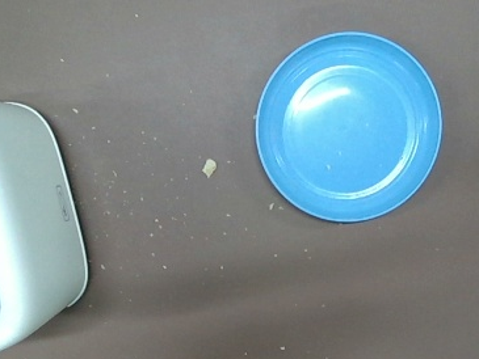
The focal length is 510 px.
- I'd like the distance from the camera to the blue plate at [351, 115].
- 21.7 in, roughly.
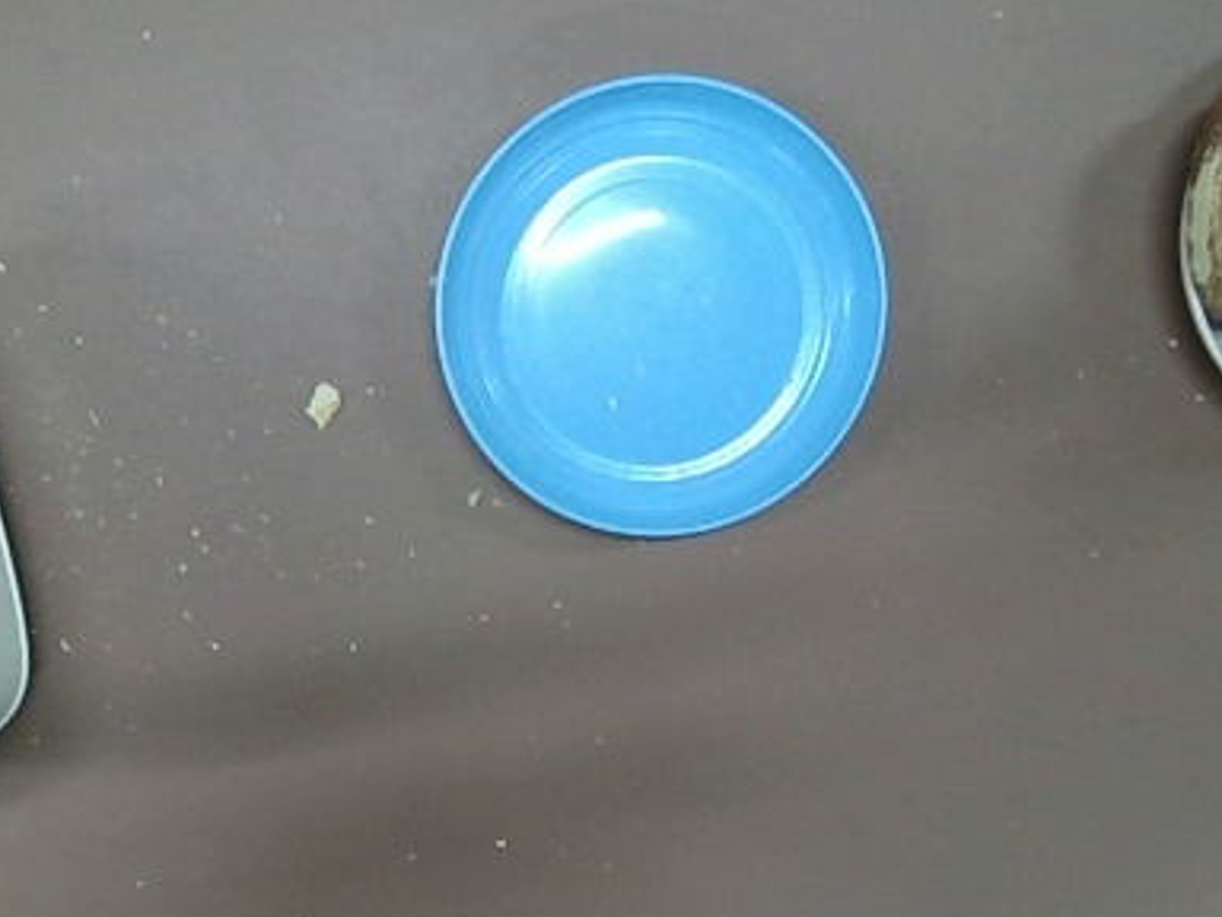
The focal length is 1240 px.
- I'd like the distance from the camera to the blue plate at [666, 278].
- 21.7 in, roughly.
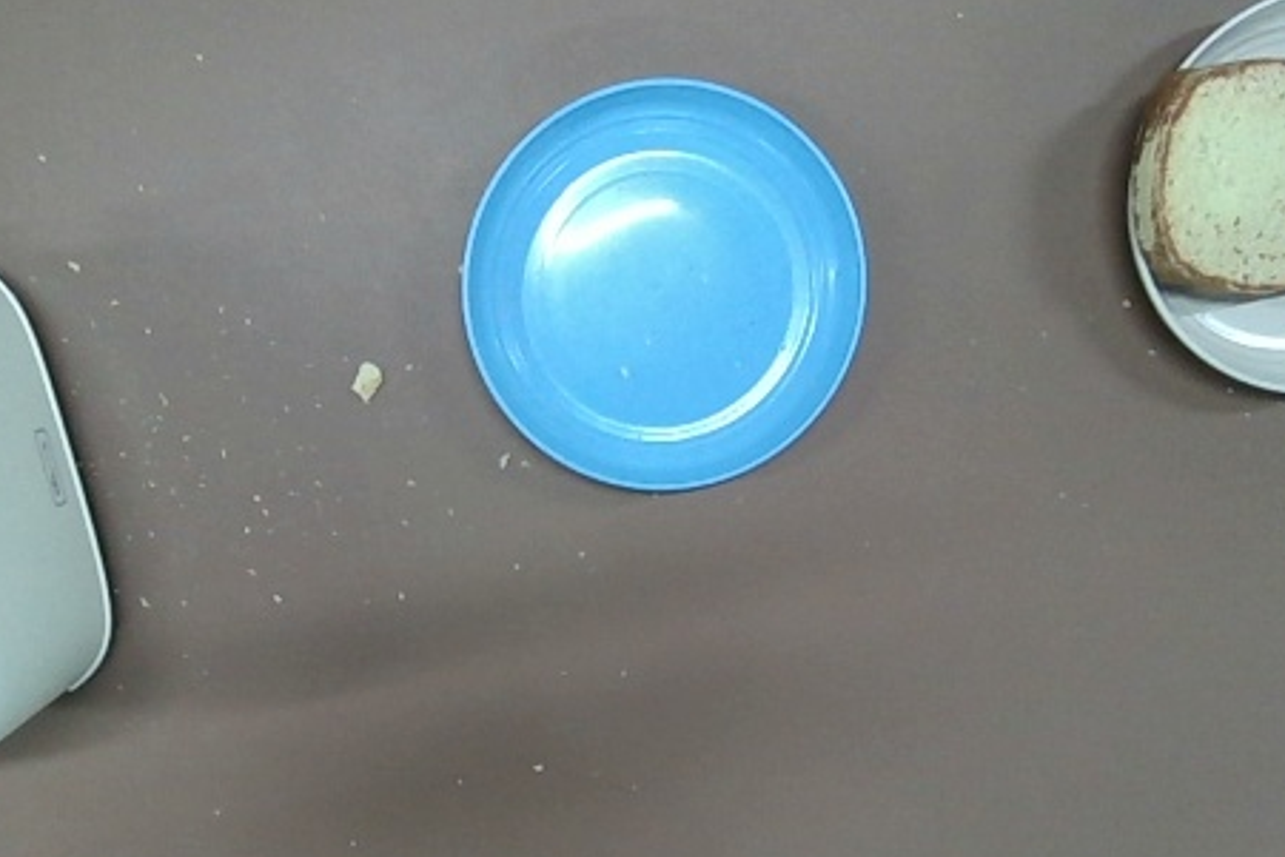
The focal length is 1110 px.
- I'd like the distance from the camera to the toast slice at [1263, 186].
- 20.8 in, roughly.
